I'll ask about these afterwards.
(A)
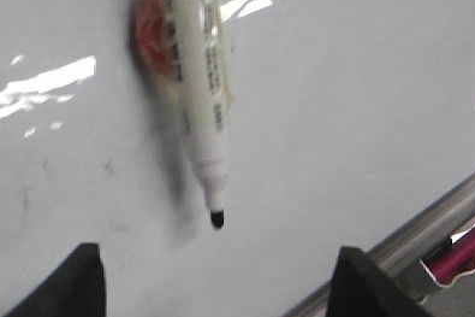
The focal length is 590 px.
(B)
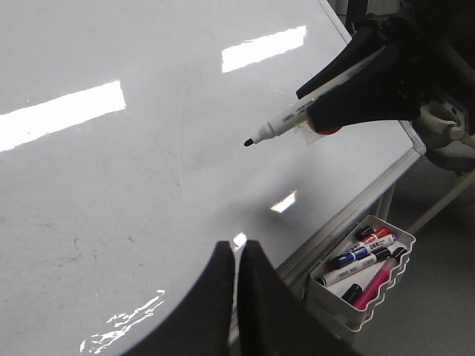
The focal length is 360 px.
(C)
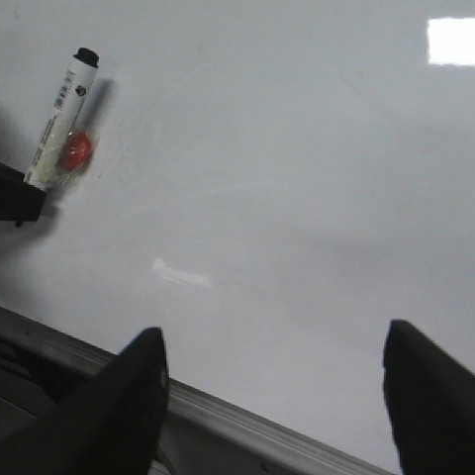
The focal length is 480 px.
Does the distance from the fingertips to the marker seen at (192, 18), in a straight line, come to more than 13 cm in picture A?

Nope.

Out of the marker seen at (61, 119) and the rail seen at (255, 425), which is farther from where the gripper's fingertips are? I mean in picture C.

marker

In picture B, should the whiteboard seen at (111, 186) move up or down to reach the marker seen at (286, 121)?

up

